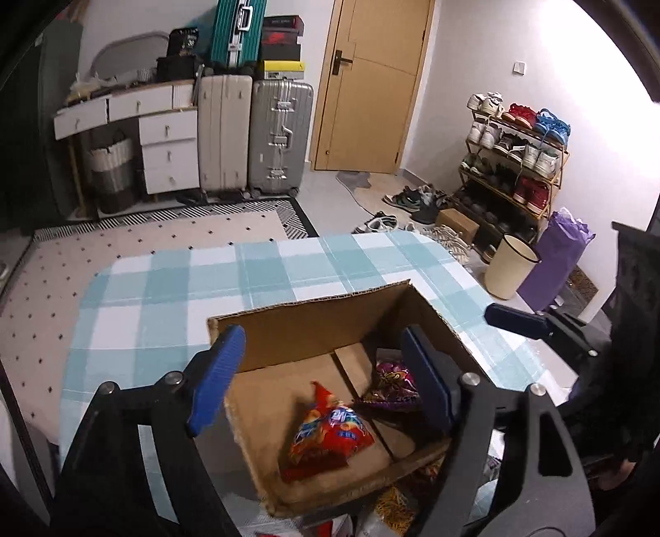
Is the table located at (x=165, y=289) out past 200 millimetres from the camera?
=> Yes.
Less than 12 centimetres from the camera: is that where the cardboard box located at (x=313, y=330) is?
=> No.
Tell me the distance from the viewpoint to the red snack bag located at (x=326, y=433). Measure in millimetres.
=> 155 millimetres.
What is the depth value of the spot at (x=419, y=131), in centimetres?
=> 207.6 centimetres.
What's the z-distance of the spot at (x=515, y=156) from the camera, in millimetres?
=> 1010 millimetres.
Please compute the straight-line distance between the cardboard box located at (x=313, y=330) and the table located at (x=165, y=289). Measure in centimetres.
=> 23.3 centimetres.
